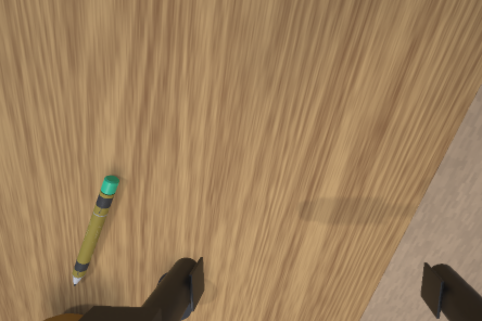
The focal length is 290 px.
> Exercise: find the lateral displacement from the fingertips to the pen.
a: 15.1 cm right
b: 15.1 cm left
b: 15.1 cm left
> The pen — depth?
a: 8.3 cm
b: 13.3 cm
c: 21.3 cm
c: 21.3 cm
> wrist view, how much up or down to line the jaws with the surface at (105, 117)?
a: 7.0 cm down
b: 7.0 cm up
b: 7.0 cm up
> From fingertips to the surface at (186, 244), what's the distance?
a: 7.0 cm
b: 3.6 cm
c: 13.5 cm
d: 1.9 cm
c: 13.5 cm
> If we only count the gripper's forward direction, how far is the surface at (105, 117) from the fingertips?
a: 6.4 cm
b: 12.7 cm
a: 6.4 cm
